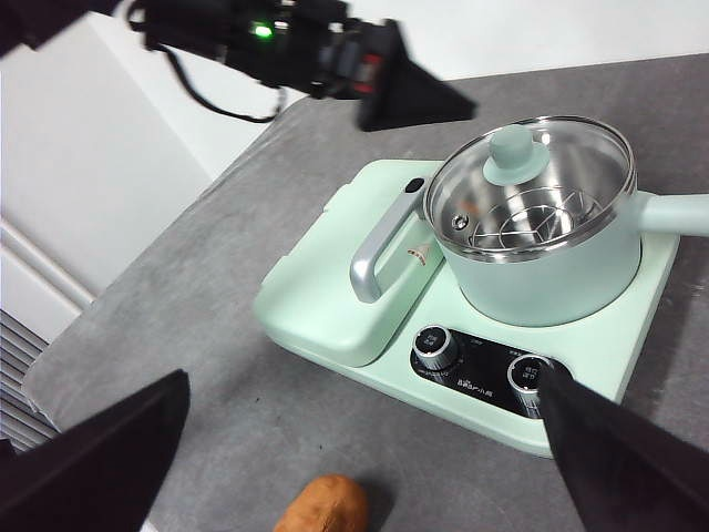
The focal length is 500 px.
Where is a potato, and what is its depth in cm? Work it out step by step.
Pixel: (330, 504)
Opposite edges: (290, 503), (367, 503)
Span in the image = 367 - 290 = 77 px
Physical span ≈ 6.0 cm
Depth = focal length · physical span / span in the image = 500 · 6.0 / 77 = 39.0 cm
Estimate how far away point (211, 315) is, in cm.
69.5
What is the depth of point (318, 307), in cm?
47.9
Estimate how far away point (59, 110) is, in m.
1.325
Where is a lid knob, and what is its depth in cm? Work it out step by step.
Pixel: (517, 160)
Opposite edges: (491, 140), (533, 177)
Span in the image = √((533 - 491)² + (177 - 140)²) = 56 px
Physical span ≈ 4.2 cm
Depth = focal length · physical span / span in the image = 500 · 4.2 / 56 = 37.5 cm
